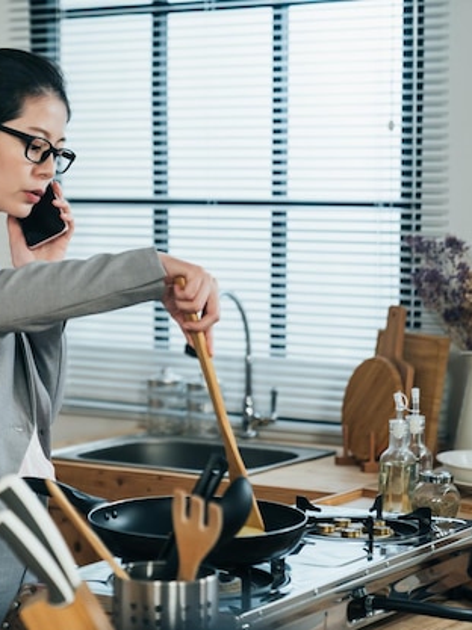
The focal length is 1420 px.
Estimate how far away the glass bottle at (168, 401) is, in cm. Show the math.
Endpoints: (165, 367), (164, 435)
Real size ~ 19.5 cm
Size in the image = sqrt((165 - 164)**2 + (435 - 367)**2) = 68 px
Depth = focal length * real size / size in the image = 1420 * 19.5 / 68 = 407.2 cm
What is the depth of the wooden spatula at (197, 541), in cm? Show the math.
Endpoints: (186, 492), (186, 582)
Real size ~ 10.4 cm
Size in the image = 582 - 492 = 90 px
Depth = focal length * real size / size in the image = 1420 * 10.4 / 90 = 164.1 cm
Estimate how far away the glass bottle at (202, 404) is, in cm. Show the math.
Endpoints: (202, 379), (201, 437)
Real size ~ 16.3 cm
Size in the image = sqrt((202 - 201)**2 + (437 - 379)**2) = 58 px
Depth = focal length * real size / size in the image = 1420 * 16.3 / 58 = 399.1 cm
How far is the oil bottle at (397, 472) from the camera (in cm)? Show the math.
Endpoints: (397, 418), (397, 514)
Real size ~ 18.4 cm
Size in the image = 514 - 418 = 96 px
Depth = focal length * real size / size in the image = 1420 * 18.4 / 96 = 272.2 cm
